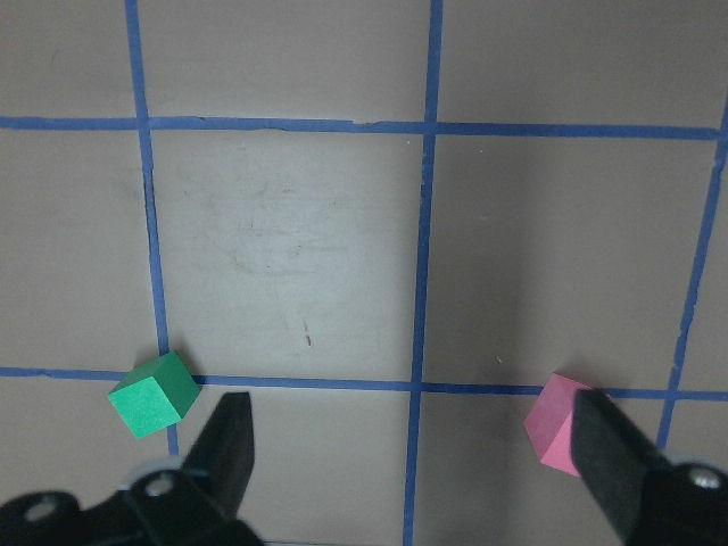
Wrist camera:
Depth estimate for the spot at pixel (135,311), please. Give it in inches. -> 19.3 inches
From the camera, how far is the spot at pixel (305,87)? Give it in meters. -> 0.430 meters
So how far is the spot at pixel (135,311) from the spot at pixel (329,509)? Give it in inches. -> 10.9 inches
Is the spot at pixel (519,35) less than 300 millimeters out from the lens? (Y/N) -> N
